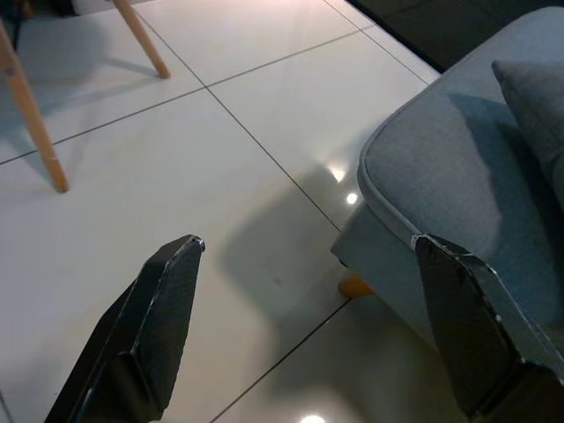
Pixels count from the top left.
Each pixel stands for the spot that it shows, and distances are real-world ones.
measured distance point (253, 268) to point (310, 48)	67.2 centimeters
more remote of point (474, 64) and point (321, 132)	Point (321, 132)
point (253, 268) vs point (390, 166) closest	Point (390, 166)
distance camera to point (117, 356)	6.5 centimeters
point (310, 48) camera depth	100.4 centimeters
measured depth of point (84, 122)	73.7 centimeters
